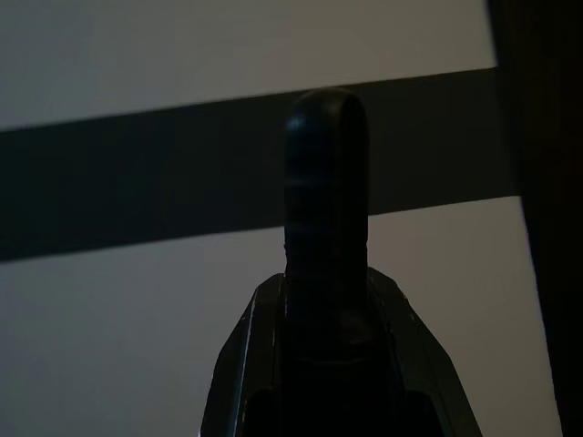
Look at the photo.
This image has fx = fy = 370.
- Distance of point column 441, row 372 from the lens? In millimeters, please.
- 66 millimeters.
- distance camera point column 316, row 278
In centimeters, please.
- 7.0 centimeters.
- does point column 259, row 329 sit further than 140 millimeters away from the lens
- No.
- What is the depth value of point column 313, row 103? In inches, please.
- 2.6 inches.
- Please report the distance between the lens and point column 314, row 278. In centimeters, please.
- 7.0 centimeters.
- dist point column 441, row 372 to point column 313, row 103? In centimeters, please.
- 5.3 centimeters.
